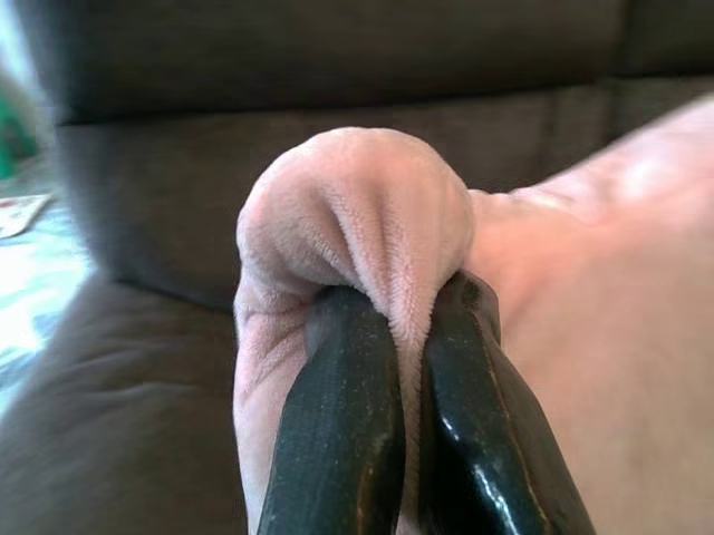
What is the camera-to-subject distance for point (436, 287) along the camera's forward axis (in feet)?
0.250

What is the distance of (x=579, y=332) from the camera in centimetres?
10.3

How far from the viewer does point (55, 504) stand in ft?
1.016

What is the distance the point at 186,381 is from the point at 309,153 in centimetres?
39.3

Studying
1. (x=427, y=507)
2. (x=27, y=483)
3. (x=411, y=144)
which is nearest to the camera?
(x=427, y=507)

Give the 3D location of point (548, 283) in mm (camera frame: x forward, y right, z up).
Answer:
(110, 47, -5)

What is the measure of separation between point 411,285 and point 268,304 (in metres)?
0.044

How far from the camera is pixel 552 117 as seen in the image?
1.847 ft

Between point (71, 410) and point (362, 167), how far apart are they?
0.411m

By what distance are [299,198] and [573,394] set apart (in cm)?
6.9

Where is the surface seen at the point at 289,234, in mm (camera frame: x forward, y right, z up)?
(80, -12, 5)

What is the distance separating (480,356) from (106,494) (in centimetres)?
35.4

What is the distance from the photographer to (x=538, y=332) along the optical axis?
10.1cm

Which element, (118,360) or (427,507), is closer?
(427,507)

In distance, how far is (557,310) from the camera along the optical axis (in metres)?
0.106

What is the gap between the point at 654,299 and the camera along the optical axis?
110 mm

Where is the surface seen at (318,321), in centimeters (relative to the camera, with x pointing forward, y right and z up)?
(7.8, -0.7, -1.0)

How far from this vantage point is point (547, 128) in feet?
1.847

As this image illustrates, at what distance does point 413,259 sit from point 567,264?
62 mm

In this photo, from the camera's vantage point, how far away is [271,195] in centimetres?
8.1

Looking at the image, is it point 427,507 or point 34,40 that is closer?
point 427,507

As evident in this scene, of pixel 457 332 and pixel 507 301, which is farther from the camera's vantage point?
pixel 507 301

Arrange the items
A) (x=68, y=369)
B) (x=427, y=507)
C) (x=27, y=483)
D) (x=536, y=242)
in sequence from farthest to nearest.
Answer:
(x=68, y=369) → (x=27, y=483) → (x=536, y=242) → (x=427, y=507)
